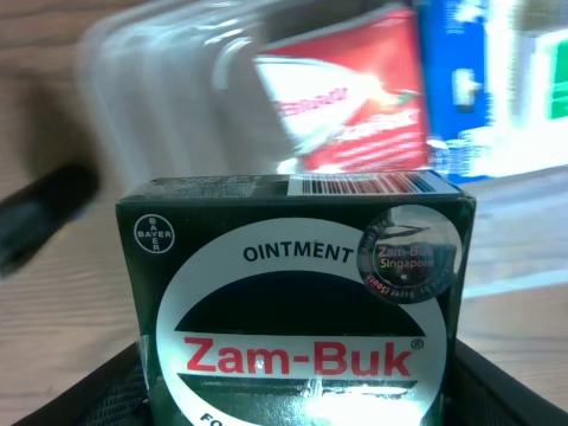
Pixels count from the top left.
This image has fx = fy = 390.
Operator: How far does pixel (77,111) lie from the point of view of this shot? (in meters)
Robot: Pixel (77,111) sits about 0.233 m away.
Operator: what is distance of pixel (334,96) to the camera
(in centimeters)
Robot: About 17.9 cm.
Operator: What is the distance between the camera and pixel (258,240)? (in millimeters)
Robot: 66 mm or so.
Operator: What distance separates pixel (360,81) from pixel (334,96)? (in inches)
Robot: Straight line: 0.5 in.
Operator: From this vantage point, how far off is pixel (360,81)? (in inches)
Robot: It's roughly 6.9 in from the lens.
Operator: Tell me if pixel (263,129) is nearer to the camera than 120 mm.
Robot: No.
